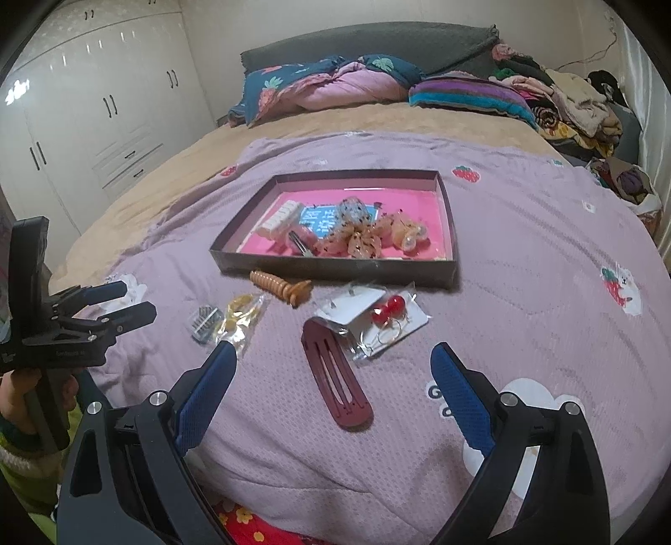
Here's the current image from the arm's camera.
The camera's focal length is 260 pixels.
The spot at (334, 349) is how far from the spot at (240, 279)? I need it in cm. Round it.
roughly 17 centimeters
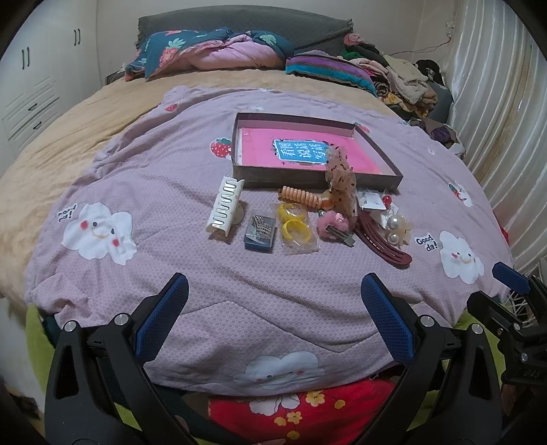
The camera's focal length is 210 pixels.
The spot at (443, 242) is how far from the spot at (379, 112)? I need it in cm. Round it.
roughly 72 centimeters
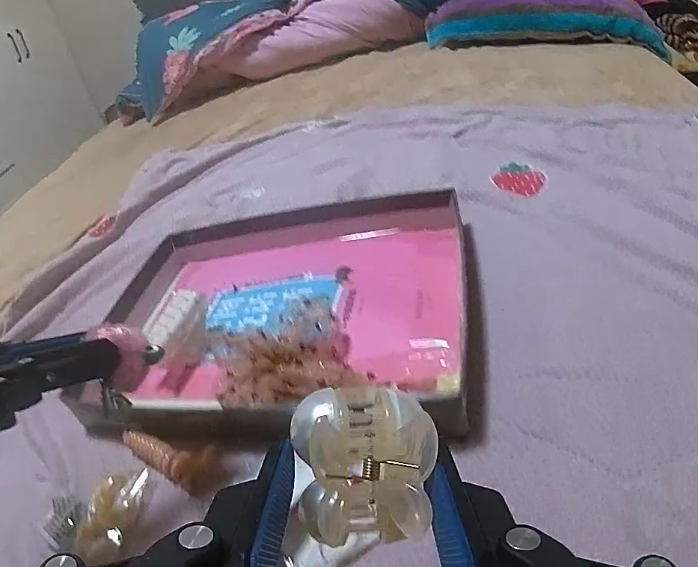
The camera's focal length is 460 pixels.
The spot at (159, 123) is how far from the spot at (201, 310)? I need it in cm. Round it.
roughly 120 centimeters
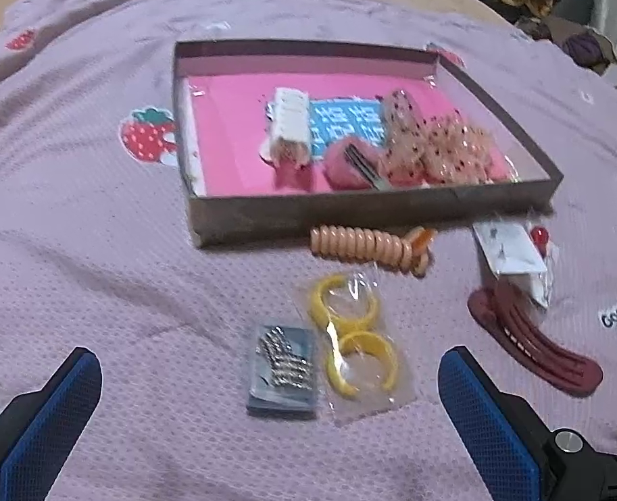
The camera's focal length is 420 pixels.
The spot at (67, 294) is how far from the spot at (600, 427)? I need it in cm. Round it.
roughly 34 centimeters
